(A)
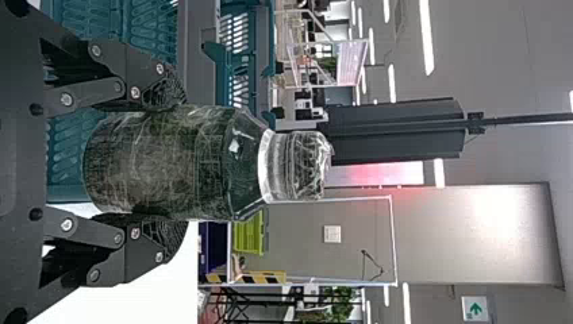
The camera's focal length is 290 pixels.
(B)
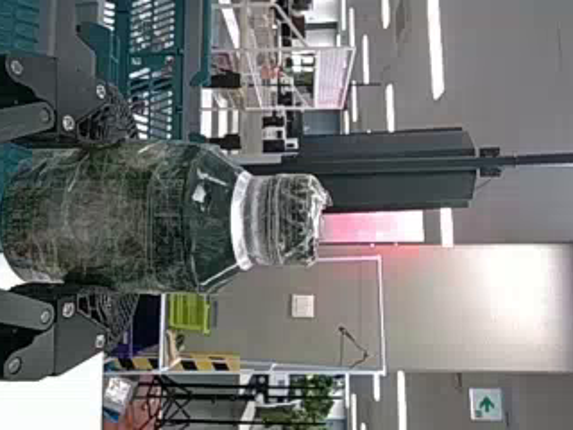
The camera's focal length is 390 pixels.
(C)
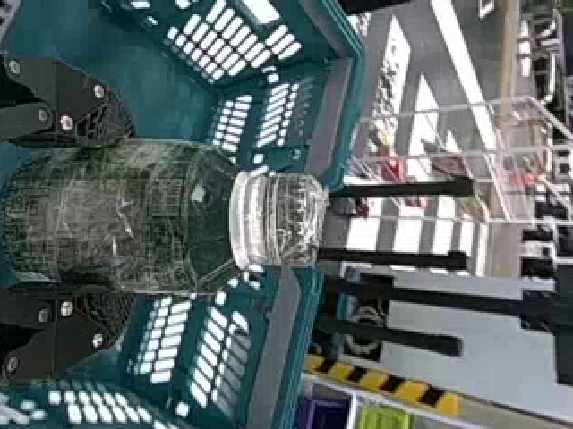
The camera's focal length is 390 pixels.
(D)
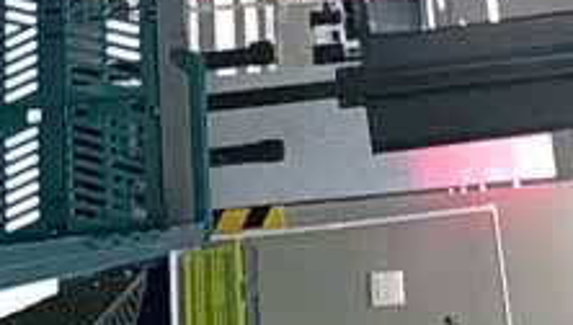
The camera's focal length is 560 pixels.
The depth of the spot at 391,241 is 7.0ft.
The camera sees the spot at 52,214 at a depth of 1.8ft.
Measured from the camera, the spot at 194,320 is 6.4ft away.
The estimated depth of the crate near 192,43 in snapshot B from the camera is 2.0ft.
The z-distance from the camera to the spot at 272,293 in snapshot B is 7.3ft.
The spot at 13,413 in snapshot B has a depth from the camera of 1.7ft.
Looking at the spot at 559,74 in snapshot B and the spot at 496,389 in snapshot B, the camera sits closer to the spot at 559,74 in snapshot B.
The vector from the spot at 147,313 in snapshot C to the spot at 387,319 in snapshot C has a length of 6.0ft.
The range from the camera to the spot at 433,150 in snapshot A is 5.2ft.
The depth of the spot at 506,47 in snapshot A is 8.3ft.
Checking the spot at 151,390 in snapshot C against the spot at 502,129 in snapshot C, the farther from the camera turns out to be the spot at 502,129 in snapshot C.
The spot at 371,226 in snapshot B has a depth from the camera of 7.5ft.
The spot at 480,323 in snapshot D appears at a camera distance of 6.7ft.
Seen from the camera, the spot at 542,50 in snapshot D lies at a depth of 4.5ft.
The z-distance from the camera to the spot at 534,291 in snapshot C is 3.5ft.
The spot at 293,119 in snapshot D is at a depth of 7.7ft.
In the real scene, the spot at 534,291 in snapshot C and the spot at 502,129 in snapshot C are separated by 19.2ft, point to point.
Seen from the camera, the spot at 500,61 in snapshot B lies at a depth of 10.1ft.
